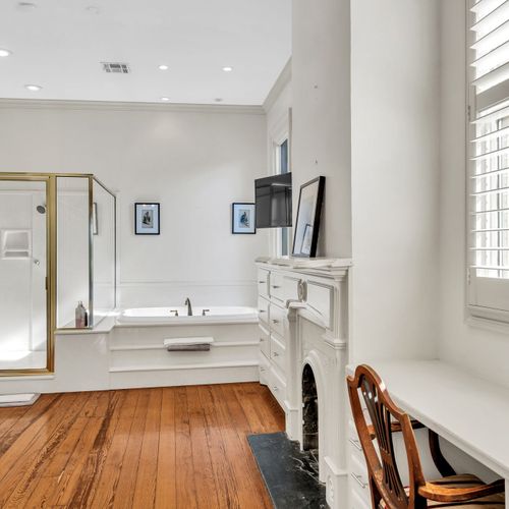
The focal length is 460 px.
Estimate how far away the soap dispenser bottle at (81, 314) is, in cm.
414.1
